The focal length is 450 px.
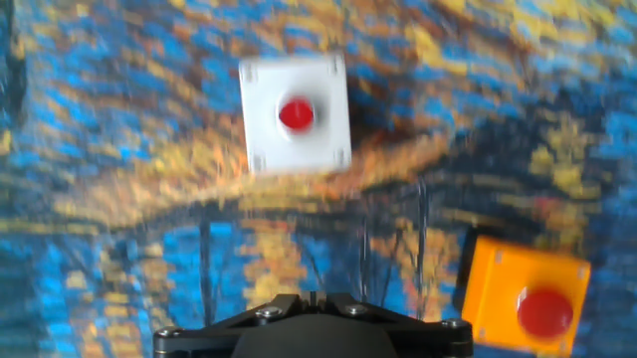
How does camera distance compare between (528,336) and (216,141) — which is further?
(216,141)

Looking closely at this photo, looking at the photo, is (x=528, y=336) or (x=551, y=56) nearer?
(x=528, y=336)

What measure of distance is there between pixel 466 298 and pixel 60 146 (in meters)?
0.375

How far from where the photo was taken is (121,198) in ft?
1.317

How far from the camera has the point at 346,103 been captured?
31.3 centimetres

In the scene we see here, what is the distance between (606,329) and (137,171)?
1.472ft

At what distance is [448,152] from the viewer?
1.305 feet

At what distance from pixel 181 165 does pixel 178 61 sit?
9.1 centimetres

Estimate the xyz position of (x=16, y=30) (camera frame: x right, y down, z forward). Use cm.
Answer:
(-26.3, -12.5, 38.8)

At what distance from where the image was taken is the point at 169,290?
41.0 cm

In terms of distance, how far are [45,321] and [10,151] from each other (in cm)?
15.7

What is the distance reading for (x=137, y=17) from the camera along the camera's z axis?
38.7cm

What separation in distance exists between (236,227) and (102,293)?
0.450 ft

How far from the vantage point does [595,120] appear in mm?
395

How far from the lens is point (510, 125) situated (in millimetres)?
395

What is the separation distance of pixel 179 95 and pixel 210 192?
0.089m

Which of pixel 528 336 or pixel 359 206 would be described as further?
pixel 359 206

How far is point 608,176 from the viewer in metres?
0.399

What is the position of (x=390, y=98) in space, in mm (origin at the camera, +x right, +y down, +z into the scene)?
(60, -67, 393)

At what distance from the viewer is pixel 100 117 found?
15.56 inches

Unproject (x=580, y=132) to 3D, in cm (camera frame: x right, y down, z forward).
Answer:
(22.7, -3.7, 39.6)
